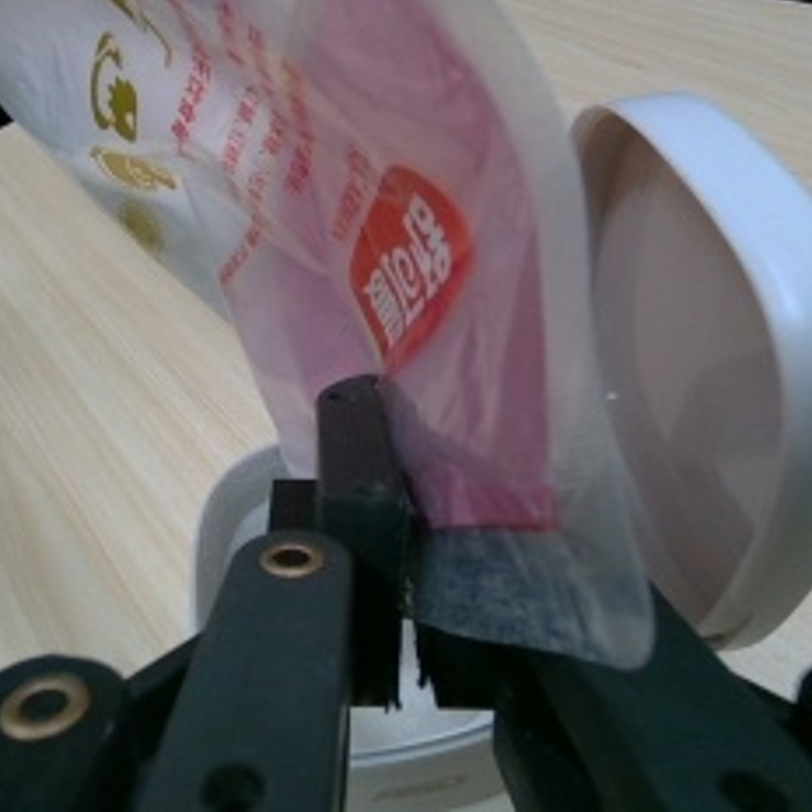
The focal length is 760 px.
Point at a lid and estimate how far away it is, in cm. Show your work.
Pixel: (719, 362)
Edges: (712, 106), (783, 622)
Span in pixels = sqrt((783 - 712)^2 + (622 - 106)^2) = 521 px
Physical span ≈ 6.8 cm
Distance = focal length * physical span / span in pixels = 760 * 6.8 / 521 = 9.9 cm
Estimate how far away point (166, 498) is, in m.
0.309
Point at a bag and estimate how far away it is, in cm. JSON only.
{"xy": [337, 183], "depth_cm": 9.4}
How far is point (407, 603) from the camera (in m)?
0.085
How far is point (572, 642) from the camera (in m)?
0.065
